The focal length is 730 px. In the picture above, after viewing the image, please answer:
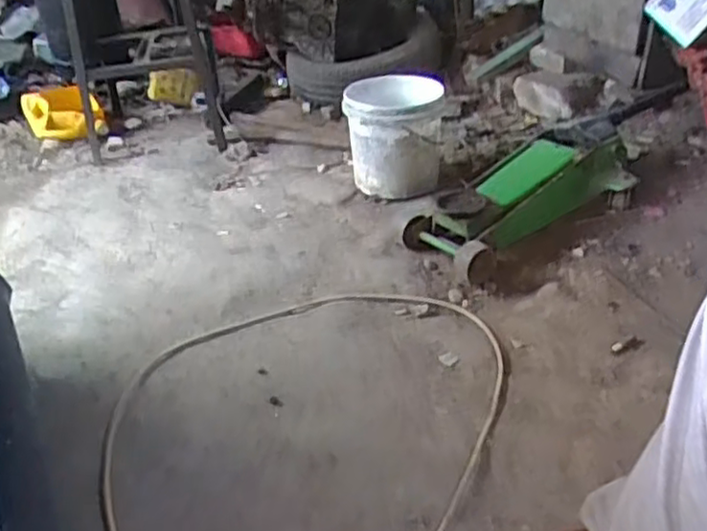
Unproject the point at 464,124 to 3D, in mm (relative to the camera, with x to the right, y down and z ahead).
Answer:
(331, -423, 2188)

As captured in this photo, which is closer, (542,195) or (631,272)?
(631,272)

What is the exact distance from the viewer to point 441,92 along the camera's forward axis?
1863 mm

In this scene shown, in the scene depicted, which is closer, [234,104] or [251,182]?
[251,182]

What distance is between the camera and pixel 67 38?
2645 mm

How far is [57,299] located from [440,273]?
2.578 ft

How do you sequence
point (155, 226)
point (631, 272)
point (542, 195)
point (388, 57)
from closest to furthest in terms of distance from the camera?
point (631, 272) < point (542, 195) < point (155, 226) < point (388, 57)

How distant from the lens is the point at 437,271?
1549mm

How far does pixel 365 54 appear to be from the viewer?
7.426ft

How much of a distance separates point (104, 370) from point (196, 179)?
770 millimetres

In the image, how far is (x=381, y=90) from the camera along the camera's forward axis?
1.766 meters

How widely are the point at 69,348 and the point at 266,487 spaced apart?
0.546 metres

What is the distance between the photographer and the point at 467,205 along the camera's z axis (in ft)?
5.311

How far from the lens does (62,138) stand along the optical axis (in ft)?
7.844

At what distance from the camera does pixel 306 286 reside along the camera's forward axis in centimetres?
156.7

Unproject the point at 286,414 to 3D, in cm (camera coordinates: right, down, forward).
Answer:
(-11.6, 25.9, 126.9)

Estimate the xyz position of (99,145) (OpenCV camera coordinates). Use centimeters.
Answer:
(-80.3, -38.0, 230.6)

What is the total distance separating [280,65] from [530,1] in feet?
3.010

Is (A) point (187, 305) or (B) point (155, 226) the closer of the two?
(A) point (187, 305)

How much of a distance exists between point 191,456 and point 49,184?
124.8cm

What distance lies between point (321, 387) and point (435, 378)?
0.206 meters

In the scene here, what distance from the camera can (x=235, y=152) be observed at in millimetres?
2248

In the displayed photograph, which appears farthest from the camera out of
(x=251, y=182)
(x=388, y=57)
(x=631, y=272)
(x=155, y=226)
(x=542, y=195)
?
(x=388, y=57)
